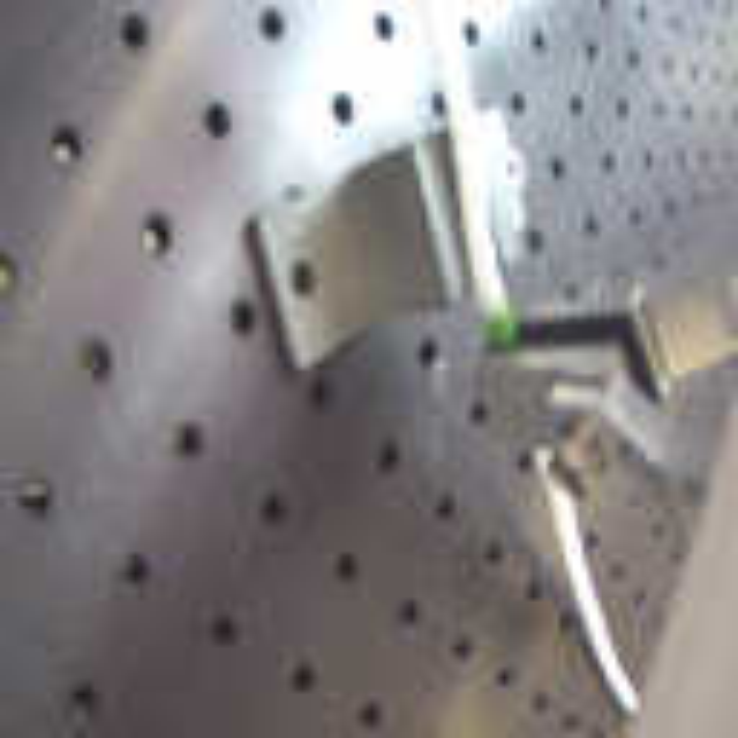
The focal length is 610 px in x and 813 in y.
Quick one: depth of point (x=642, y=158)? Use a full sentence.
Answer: In this image, the depth of point (x=642, y=158) is roughly 24.5cm.
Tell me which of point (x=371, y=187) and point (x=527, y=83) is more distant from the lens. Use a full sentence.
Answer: Between point (x=371, y=187) and point (x=527, y=83), the object deeper in the scene is point (x=527, y=83).
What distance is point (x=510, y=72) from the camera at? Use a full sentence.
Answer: The depth at point (x=510, y=72) is 18.7cm.
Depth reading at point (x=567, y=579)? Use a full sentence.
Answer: From the viewpoint of this photo, point (x=567, y=579) is 20.9cm away.
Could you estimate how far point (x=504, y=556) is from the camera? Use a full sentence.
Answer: Seen from the camera, point (x=504, y=556) lies at a depth of 18.8cm.
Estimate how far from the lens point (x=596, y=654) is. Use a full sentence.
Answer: In camera coordinates, point (x=596, y=654) has a depth of 22.1cm.
